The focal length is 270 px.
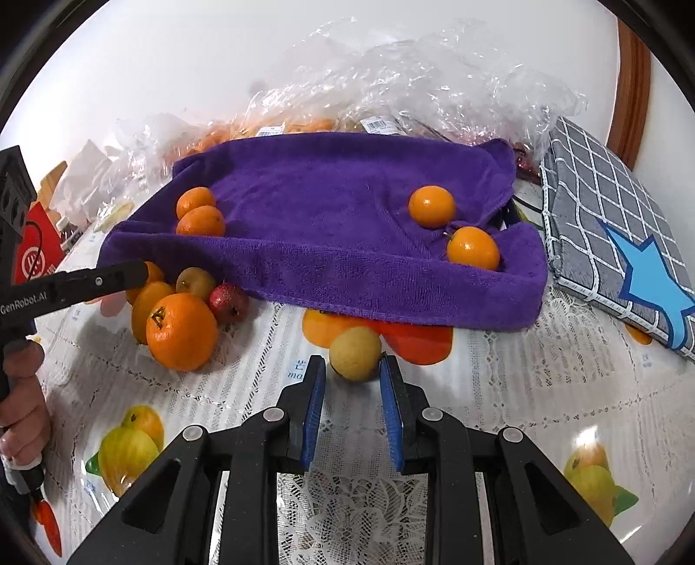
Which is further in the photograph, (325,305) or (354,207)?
(354,207)

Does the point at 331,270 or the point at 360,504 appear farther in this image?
the point at 331,270

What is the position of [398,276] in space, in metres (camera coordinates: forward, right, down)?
(0.126, 0.022, -0.009)

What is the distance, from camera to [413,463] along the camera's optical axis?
0.07 metres

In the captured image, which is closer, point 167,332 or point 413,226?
point 167,332

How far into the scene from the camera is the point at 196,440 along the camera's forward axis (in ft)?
0.20

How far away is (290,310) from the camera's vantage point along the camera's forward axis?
0.15m

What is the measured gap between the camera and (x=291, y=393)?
0.09 metres

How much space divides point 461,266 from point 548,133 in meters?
0.26

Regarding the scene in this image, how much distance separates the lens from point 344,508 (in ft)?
0.28

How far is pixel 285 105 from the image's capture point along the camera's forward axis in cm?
32.3

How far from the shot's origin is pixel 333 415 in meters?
0.11

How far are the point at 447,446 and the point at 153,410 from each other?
5.87 inches

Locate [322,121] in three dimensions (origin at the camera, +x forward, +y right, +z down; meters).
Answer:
(0.316, -0.041, -0.244)

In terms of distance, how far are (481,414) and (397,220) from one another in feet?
0.48

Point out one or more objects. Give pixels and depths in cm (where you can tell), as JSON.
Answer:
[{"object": "purple towel", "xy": [348, 226], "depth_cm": 19.5}, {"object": "blue star", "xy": [649, 277]}, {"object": "yellow-green fruit", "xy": [355, 353], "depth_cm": 11.6}, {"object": "tablecloth", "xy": [521, 391], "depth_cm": 11.2}, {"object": "red package", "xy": [35, 256]}]

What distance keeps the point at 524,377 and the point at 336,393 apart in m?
0.10

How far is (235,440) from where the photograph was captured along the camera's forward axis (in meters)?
0.07
